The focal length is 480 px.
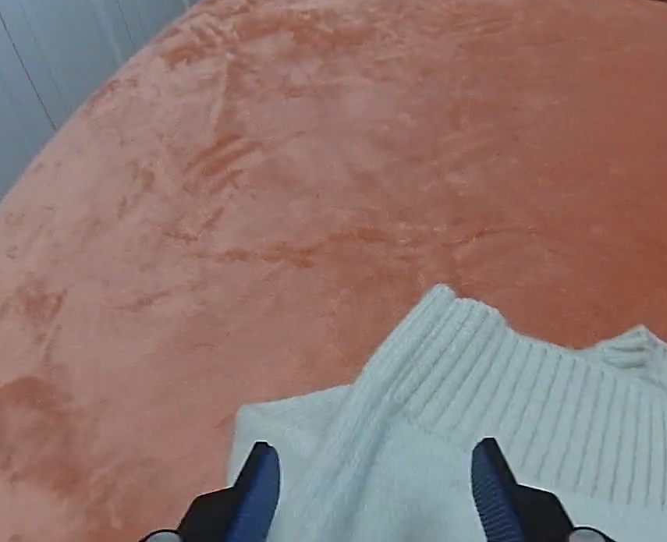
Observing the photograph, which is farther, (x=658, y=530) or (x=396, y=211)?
(x=396, y=211)

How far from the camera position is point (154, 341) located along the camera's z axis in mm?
243

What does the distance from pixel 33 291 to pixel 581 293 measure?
13.30 inches

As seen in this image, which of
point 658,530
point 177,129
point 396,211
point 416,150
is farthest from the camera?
point 177,129

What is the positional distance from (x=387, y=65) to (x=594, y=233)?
0.25 metres

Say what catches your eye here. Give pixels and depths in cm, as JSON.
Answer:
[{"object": "orange bed", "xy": [452, 130], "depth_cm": 33.6}, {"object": "orange blanket", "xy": [413, 145], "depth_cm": 32.6}, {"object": "cream sweater", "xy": [647, 521], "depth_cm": 13.7}]

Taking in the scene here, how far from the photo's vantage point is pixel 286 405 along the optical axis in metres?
0.20

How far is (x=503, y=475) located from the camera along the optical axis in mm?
95

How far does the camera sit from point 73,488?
193 millimetres

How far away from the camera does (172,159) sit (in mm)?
343

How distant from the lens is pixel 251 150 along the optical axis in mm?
338

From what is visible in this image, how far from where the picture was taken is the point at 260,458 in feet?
0.35

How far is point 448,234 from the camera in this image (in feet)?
0.89

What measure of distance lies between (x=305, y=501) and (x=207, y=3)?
650 millimetres

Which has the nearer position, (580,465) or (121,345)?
(580,465)

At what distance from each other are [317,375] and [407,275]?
74 millimetres

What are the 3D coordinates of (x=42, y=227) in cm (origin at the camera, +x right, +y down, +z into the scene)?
(-22.1, -3.9, 31.7)

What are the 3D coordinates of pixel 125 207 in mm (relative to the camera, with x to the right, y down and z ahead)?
(-146, -48, 315)
